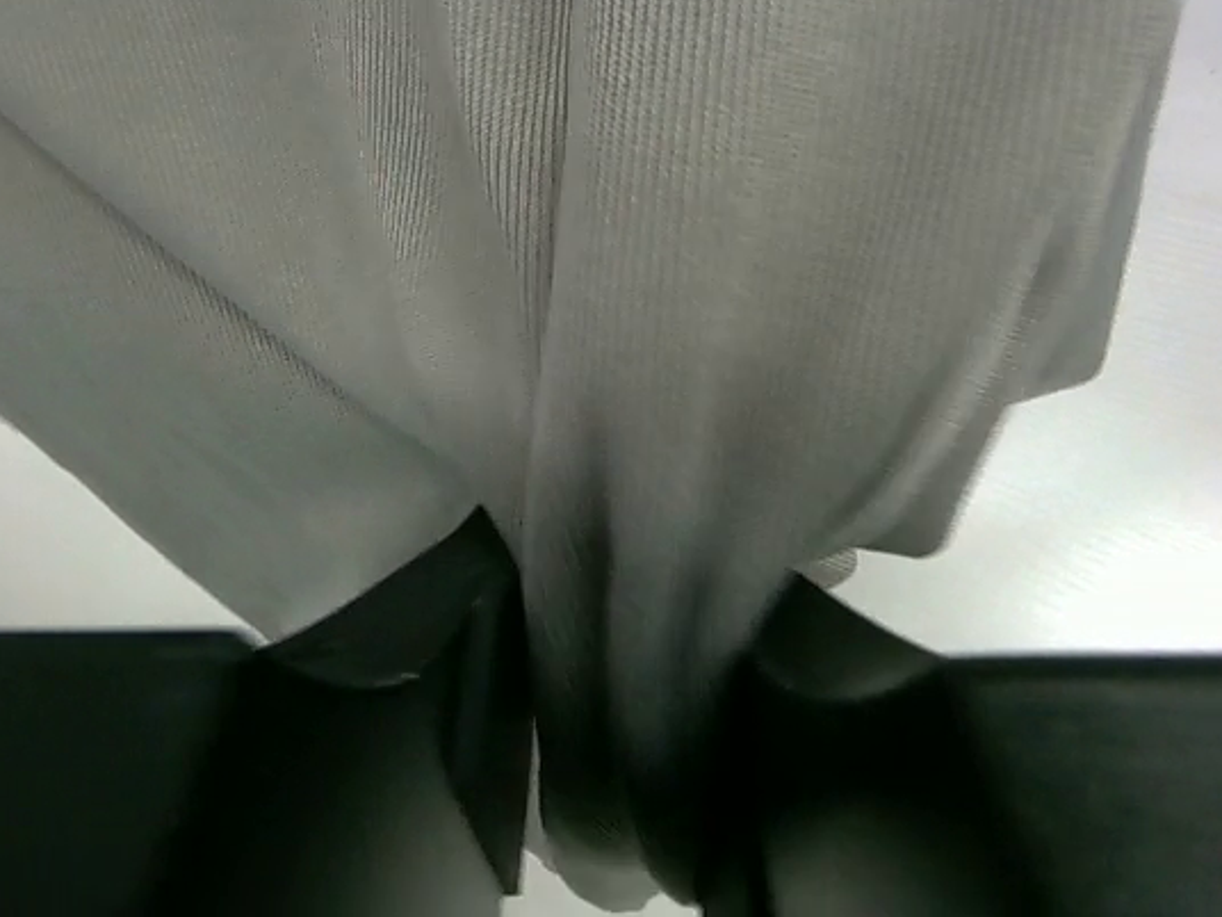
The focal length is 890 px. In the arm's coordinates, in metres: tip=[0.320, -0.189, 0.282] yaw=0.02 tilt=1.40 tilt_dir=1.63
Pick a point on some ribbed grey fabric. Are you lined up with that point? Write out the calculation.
Ribbed grey fabric: pixel (641, 188)
Going straight down, the gripper lands at: (601, 485)
Error right in the image: about 0.023 m
Error up in the image: about -0.004 m
Image right, in the arm's axes = (cos(yaw), sin(yaw)) = (cos(0.02), sin(0.02)) = (1.000, 0.020)
Image up, in the arm's axes = (-sin(yaw), cos(yaw)) = (-0.020, 1.000)
Move = error right * image right + error up * image up = 0.023 * (1.000, 0.020) + (-0.004) * (-0.020, 1.000) = (0.023, -0.004) m
New position = tip + move = (0.320, -0.189) + (0.023, -0.004) = (0.343, -0.193) m
Distance to move = sqrt(0.023^2 + (-0.004)^2) = 0.023 m
Lined up (within 0.02 m)? 0.023 >= 0.02, so no
